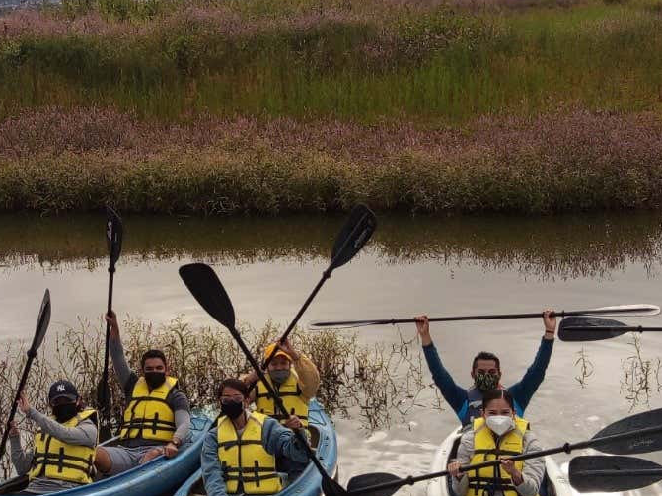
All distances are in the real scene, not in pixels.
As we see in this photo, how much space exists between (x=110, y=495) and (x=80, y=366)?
3.12 meters

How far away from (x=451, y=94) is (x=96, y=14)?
936 cm

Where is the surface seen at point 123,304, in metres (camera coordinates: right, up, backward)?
(-2.34, -0.64, -12.72)

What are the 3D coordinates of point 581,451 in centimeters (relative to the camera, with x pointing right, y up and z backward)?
(200, -163, -943)

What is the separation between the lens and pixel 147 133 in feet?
65.6

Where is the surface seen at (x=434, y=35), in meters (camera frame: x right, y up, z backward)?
(2.11, 4.37, -23.81)

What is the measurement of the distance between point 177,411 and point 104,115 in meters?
12.9

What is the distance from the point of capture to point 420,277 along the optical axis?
13.6 meters

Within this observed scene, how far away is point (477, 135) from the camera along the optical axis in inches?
751

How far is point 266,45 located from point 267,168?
7.33m

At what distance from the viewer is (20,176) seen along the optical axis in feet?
57.8

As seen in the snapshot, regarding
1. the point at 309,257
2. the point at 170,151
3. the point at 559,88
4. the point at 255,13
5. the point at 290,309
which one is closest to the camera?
the point at 290,309

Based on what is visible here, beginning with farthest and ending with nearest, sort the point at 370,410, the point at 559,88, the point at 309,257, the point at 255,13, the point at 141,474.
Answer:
the point at 255,13, the point at 559,88, the point at 309,257, the point at 370,410, the point at 141,474

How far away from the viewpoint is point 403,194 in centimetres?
1662

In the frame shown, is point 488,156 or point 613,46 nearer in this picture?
point 488,156

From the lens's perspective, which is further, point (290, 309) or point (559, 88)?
point (559, 88)

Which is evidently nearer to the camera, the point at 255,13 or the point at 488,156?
the point at 488,156

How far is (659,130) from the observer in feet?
61.7

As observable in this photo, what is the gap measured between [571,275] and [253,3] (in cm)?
1521

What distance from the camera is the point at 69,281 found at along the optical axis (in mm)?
13923

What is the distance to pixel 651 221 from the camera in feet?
52.8

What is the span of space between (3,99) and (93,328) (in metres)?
11.6

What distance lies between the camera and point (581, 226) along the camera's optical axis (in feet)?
52.1
